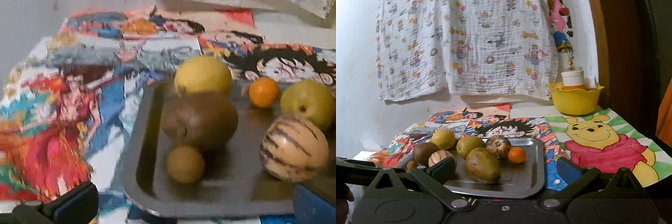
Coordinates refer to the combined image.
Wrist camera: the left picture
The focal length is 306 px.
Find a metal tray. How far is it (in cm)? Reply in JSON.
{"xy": [147, 122], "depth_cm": 26.9}
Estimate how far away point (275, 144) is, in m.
0.21
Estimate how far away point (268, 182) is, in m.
0.23
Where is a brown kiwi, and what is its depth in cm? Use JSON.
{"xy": [198, 120], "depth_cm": 23.2}
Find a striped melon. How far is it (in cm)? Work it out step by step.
Pixel: (293, 153)
Edges: (279, 179), (310, 121)
Size in the image = √((310 - 279)² + (179 - 121)²) = 66 px
Real size ≈ 4.8 cm
Depth = focal length · real size / size in the image = 306 · 4.8 / 66 = 22.3 cm
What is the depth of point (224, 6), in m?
0.61
